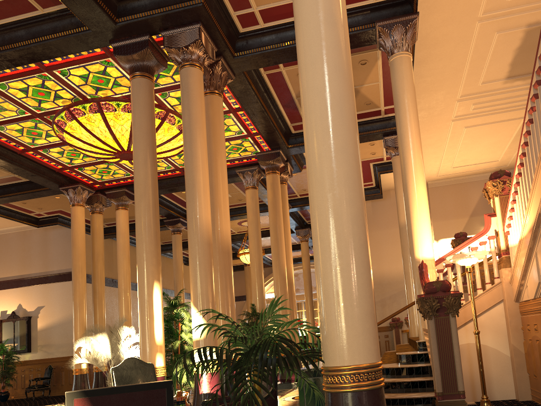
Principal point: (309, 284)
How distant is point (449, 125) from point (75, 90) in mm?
8777

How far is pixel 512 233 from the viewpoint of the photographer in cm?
623

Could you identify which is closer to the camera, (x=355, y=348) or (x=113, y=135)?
(x=355, y=348)

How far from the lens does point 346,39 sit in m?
2.92

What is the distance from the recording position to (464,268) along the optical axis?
35.4 feet

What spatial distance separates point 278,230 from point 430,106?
4.65 meters

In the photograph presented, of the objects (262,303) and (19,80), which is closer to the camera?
(19,80)

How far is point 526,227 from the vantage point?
5.51 m

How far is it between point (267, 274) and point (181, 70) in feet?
73.7

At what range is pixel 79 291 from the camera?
1232 cm

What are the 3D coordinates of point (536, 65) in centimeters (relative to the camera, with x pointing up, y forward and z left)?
(222, 465, -230)

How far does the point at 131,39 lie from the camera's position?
22.9ft

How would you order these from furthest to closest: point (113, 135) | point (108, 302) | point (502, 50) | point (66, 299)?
point (108, 302), point (66, 299), point (113, 135), point (502, 50)

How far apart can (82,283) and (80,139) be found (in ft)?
13.7

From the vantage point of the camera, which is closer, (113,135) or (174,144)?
(113,135)

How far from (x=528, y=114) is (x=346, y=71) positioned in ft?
10.3

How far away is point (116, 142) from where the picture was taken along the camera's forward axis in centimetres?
978

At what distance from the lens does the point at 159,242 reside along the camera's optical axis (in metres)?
6.91

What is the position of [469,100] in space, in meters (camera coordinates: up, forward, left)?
(4.33, 10.81, -3.78)

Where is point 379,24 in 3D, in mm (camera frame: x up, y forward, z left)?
(4042, 7122, -1066)

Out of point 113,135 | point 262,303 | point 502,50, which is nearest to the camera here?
point 502,50

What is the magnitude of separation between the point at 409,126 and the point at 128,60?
14.6 ft

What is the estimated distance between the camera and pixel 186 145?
6792mm
